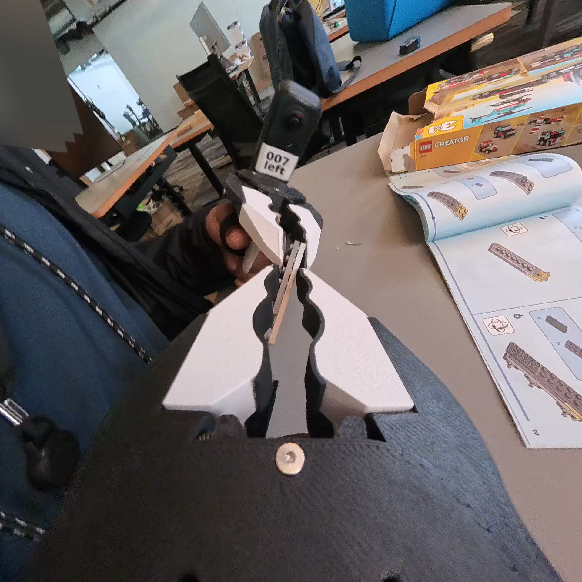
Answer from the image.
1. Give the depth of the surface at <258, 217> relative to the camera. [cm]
17.4 centimeters
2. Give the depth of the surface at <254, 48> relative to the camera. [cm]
493.2 centimeters
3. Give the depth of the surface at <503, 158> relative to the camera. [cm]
30.8 centimeters
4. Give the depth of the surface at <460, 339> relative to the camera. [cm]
20.2 centimeters
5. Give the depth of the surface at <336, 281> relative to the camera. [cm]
29.4 centimeters
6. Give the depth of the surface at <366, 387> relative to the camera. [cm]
7.0 centimeters
